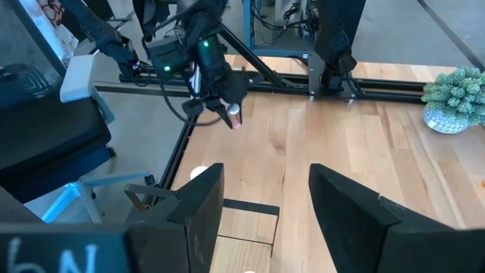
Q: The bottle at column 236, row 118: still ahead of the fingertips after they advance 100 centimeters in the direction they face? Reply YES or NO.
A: NO
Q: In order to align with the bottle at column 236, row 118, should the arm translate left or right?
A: left
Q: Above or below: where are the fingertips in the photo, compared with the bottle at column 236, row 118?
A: below
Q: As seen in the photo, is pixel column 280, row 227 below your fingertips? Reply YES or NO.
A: YES
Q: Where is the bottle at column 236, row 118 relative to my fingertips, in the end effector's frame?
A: left: 2.5 centimeters, down: 10.5 centimeters, forward: 43.3 centimeters
